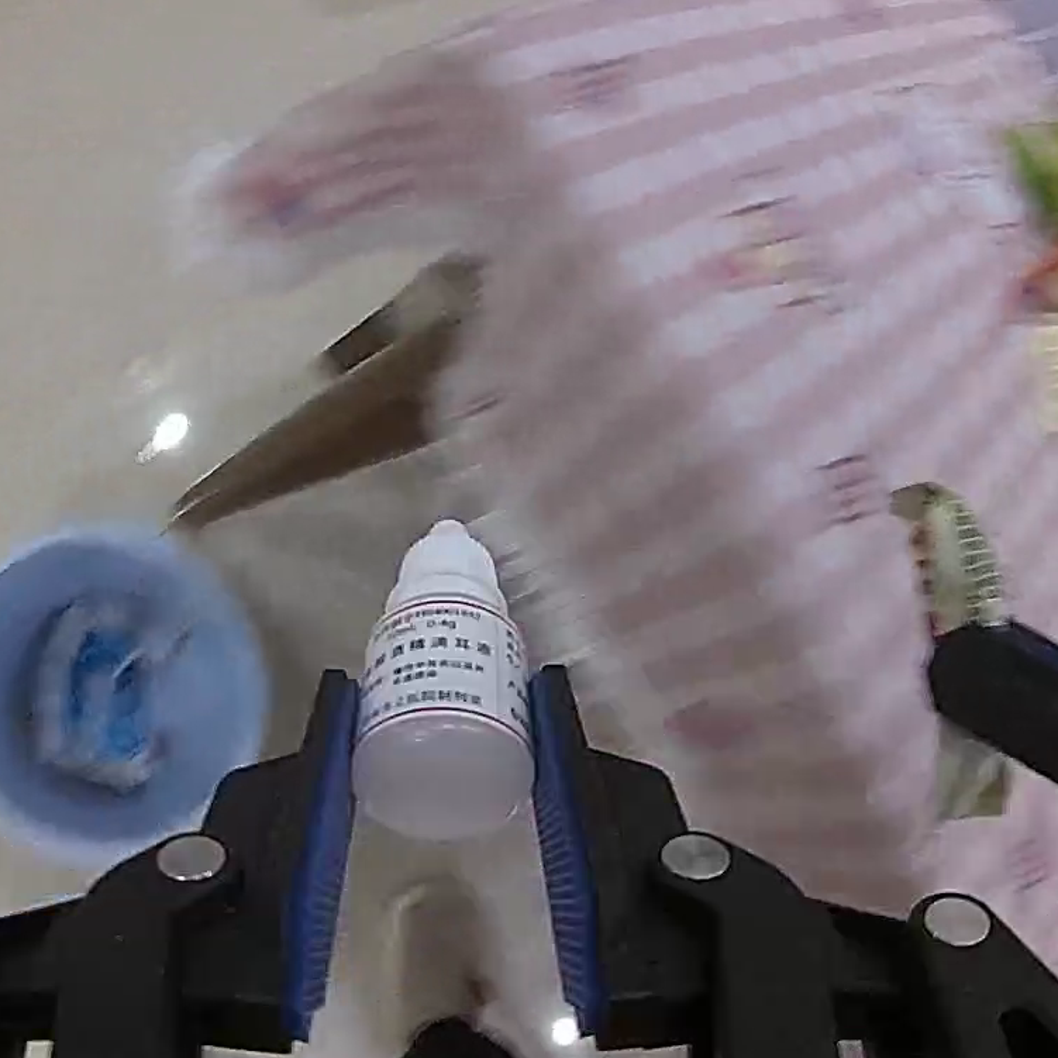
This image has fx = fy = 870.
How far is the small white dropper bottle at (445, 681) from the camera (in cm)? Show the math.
Real size ≈ 2.2 cm
Endpoints: (361, 681), (529, 681)
Size in pixels = 529 − 361 = 168 px
Depth = focal length × real size / size in pixels = 870 × 2.2 / 168 = 11.4 cm
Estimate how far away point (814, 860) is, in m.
0.245
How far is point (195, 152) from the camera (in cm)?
101.1
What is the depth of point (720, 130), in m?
0.267
